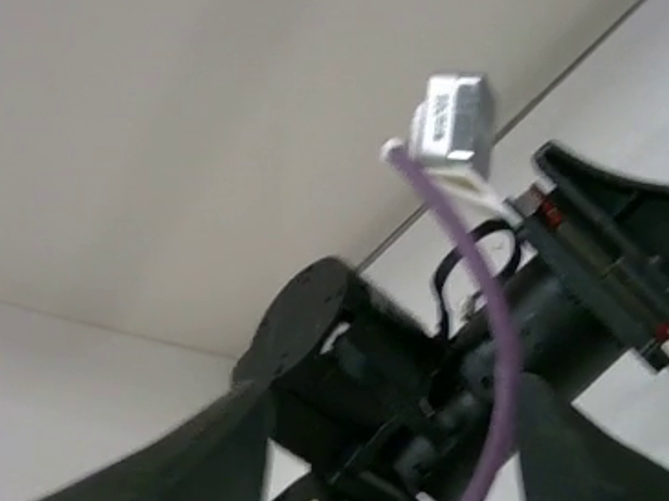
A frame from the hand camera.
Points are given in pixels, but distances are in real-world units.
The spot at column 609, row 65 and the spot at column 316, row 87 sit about 268 mm from each other.
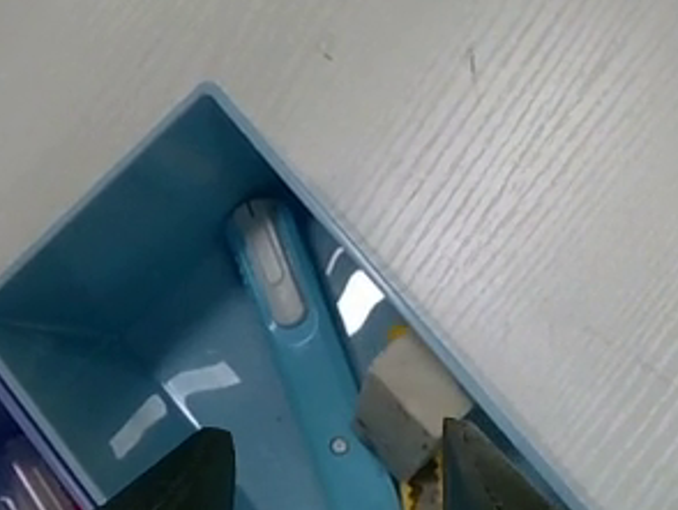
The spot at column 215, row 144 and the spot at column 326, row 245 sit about 51 mm from each other.
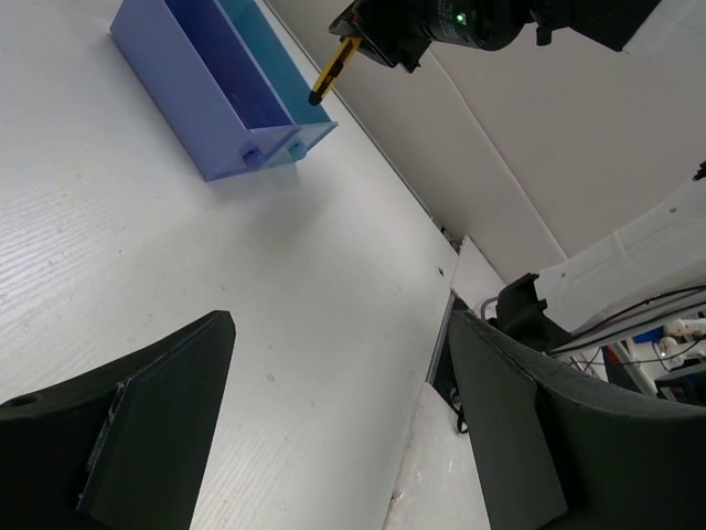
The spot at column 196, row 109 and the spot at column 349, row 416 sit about 304 mm from each other.
